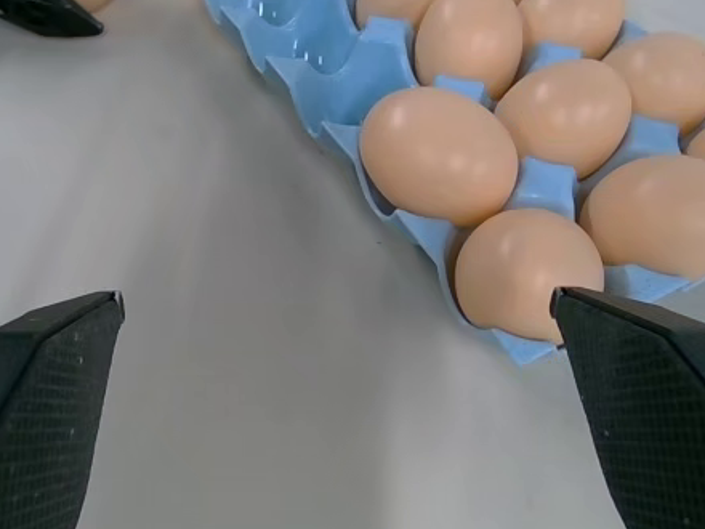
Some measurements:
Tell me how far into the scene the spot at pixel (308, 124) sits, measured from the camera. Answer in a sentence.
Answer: Relative to the camera, the spot at pixel (308, 124) sits at a depth of 22.9 cm.
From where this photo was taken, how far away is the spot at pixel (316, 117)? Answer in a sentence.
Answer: The range from the camera to the spot at pixel (316, 117) is 22.9 cm.
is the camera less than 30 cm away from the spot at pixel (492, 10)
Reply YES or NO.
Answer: YES
